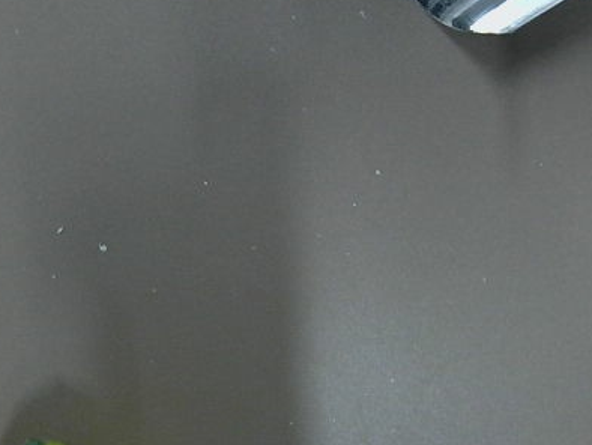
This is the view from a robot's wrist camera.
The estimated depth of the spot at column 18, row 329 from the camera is 12.3 in.
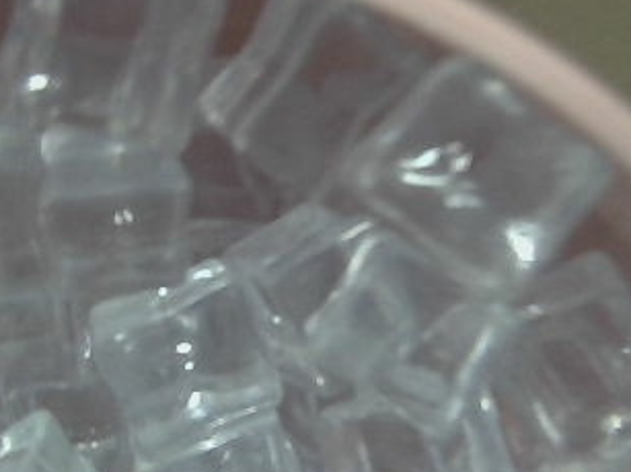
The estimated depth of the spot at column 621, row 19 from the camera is 7.3 in.
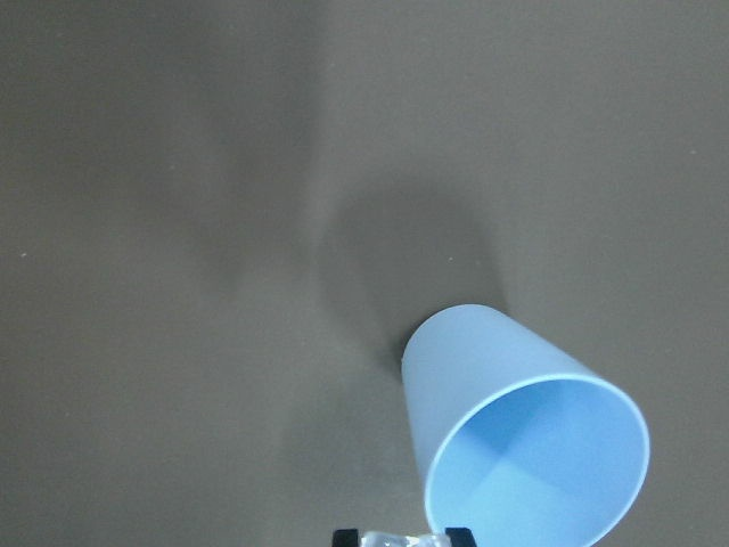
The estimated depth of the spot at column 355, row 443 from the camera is 10.0 in.
